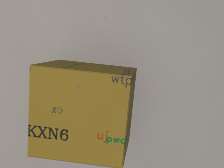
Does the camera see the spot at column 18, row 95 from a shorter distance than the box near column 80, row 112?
Nope.

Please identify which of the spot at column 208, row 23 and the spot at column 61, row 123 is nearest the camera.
The spot at column 61, row 123.

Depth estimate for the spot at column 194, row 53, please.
226 mm.

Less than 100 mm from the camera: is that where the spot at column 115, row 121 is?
Nope.

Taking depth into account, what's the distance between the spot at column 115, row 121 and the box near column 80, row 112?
25 mm.

